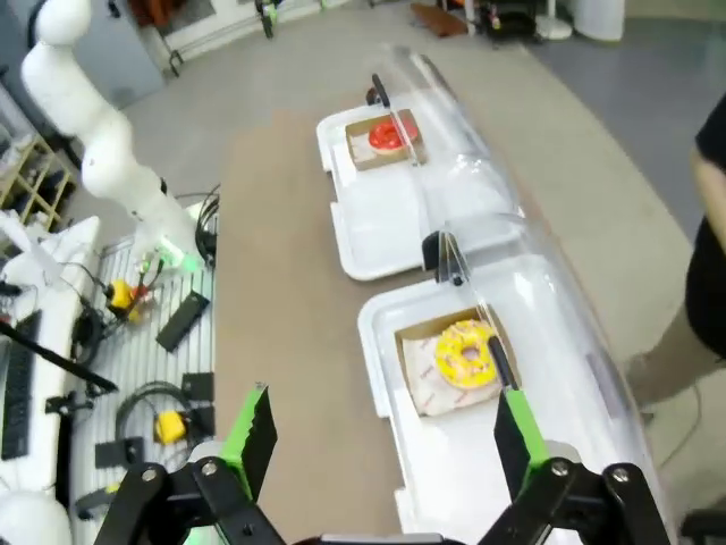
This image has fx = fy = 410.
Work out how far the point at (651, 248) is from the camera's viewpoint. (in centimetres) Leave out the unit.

149.9

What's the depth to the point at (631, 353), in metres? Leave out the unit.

1.316

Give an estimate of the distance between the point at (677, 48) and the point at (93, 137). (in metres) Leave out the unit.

3.811

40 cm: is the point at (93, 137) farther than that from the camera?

Yes

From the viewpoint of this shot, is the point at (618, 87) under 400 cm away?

Yes

